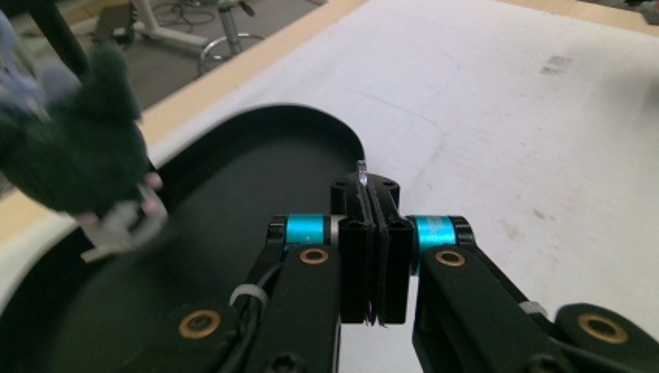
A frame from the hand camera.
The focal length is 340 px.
The camera depth at the spot at pixel (488,238) is 26 cm.
The Euclidean distance from the spot at pixel (160,269) to the spot at pixel (544,45) measures 51 cm.
The camera sees the spot at pixel (544,45) at a depth of 44 cm.
Of the two, the spot at pixel (168,55) and the spot at pixel (563,67), the one nearest the camera is the spot at pixel (563,67).
